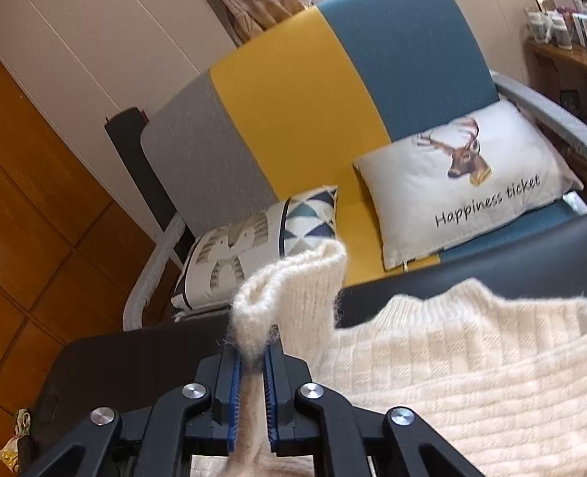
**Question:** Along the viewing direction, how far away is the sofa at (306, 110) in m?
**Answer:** 0.753 m or so.

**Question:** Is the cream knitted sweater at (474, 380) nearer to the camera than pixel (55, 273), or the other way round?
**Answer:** Going with the cream knitted sweater at (474, 380).

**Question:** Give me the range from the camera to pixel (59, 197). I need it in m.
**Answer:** 1.021 m or so.

